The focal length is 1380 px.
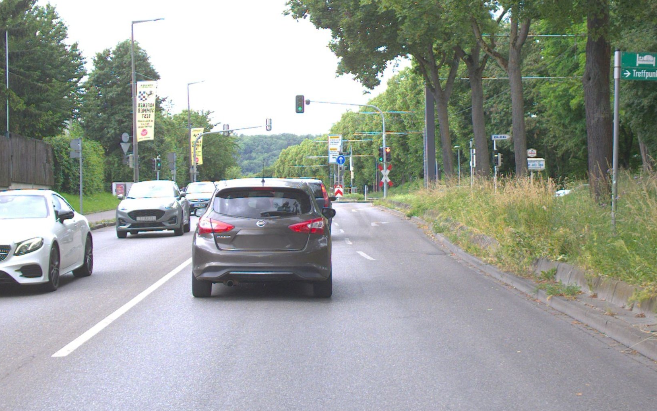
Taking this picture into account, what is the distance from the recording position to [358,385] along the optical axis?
33.7 ft

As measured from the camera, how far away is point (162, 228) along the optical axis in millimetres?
37752

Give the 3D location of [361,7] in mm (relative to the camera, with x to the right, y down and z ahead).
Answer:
(1047, -6248, 43901)

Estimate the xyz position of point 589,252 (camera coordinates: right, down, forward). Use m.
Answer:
(3.42, 0.60, 18.13)

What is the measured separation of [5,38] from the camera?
60.9 meters

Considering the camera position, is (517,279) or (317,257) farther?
(517,279)

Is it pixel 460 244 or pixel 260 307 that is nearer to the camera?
pixel 260 307

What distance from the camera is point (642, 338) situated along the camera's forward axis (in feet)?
41.0

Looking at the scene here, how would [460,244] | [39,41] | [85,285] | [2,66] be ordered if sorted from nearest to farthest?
[85,285]
[460,244]
[2,66]
[39,41]

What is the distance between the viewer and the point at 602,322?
1410cm

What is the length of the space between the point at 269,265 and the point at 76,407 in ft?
24.1

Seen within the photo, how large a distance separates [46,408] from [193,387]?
4.08 ft

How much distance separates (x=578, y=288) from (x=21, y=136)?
43.2 m

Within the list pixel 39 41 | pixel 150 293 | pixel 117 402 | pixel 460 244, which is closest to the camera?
pixel 117 402

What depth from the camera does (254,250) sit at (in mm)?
16495

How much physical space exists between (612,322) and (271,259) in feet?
14.4

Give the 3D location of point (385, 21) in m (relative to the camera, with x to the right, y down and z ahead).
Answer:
(1.74, -5.62, 42.35)

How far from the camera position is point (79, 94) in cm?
7436

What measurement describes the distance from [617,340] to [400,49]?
3932 cm

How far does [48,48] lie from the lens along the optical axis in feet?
203

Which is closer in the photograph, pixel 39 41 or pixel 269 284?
pixel 269 284

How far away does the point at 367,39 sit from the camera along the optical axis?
4257cm

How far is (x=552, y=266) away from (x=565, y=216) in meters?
3.02
